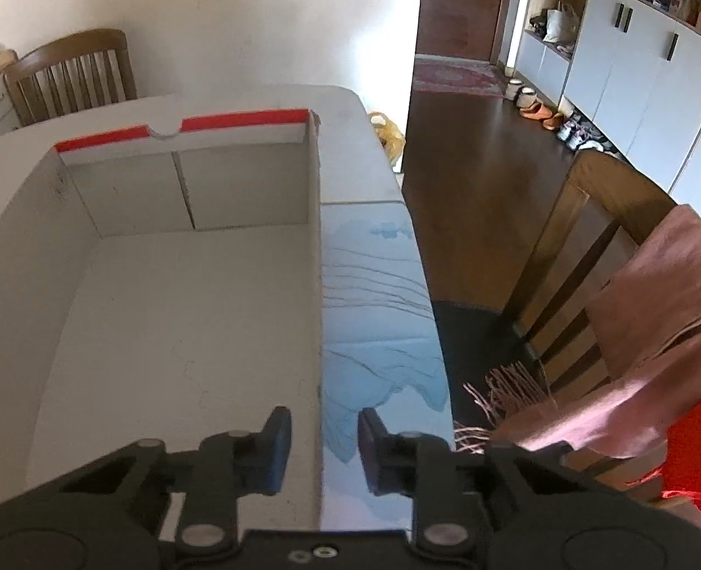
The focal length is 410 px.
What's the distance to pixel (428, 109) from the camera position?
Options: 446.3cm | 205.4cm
205.4cm

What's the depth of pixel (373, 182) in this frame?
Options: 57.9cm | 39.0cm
39.0cm

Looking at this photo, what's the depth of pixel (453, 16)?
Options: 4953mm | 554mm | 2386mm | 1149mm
2386mm

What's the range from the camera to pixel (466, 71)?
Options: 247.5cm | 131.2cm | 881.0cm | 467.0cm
247.5cm

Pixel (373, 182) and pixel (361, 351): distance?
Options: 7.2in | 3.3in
7.2in

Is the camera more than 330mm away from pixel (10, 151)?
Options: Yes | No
Yes

